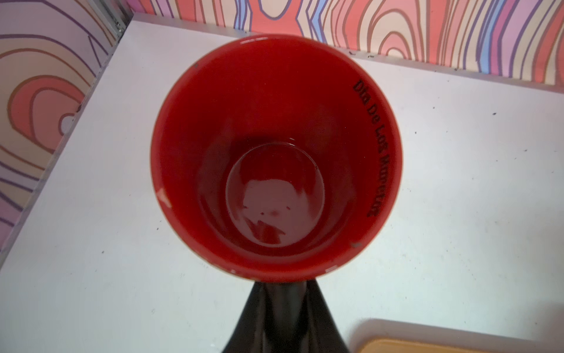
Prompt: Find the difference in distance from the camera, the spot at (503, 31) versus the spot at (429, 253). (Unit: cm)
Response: Roughly 6.1 centimeters

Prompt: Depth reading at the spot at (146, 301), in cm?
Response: Roughly 20.1 centimeters

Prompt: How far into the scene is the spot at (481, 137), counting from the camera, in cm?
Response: Roughly 28.5 centimeters

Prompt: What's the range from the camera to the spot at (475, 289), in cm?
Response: Roughly 22.1 centimeters

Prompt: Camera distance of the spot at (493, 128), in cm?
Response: Roughly 29.1 centimeters

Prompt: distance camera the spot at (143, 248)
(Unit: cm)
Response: Roughly 21.6 centimeters

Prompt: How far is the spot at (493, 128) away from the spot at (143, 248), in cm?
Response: Roughly 49.1 centimeters

